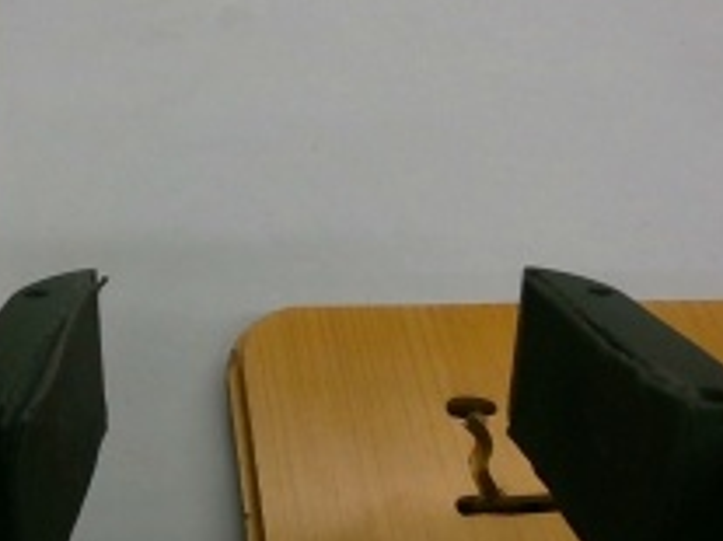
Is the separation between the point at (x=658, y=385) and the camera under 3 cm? No.
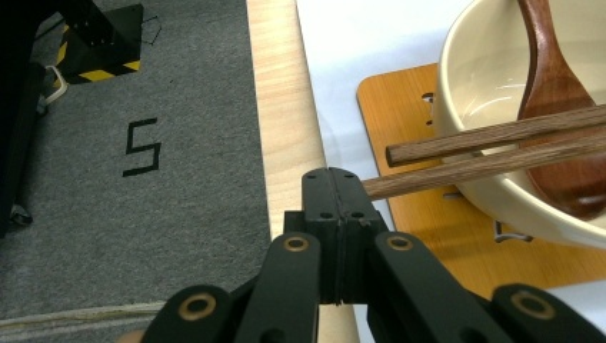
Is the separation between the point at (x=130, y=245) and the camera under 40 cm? No.
